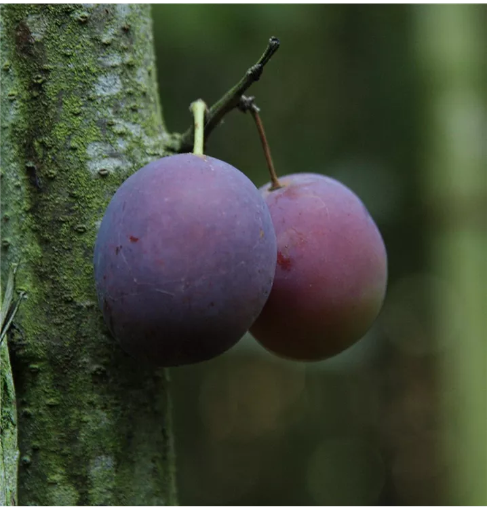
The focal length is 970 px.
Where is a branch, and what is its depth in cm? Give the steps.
Pixel: (230, 98)
Edges: (181, 151), (279, 42)
Span in pixels = √((279 - 181)² + (151 - 42)²) = 147 px
Real span ≈ 3.0 cm
Depth = focal length × real span / span in pixels = 970 × 3.0 / 147 = 19.8 cm
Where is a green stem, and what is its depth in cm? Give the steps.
Pixel: (199, 125)
Edges: (198, 99), (199, 155)
Span in pixels = √((199 - 198)² + (155 - 99)²) = 56 px
Real span ≈ 1.2 cm
Depth = focal length × real span / span in pixels = 970 × 1.2 / 56 = 20.8 cm
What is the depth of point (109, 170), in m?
0.205
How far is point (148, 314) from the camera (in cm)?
18.0
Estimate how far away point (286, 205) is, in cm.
21.7
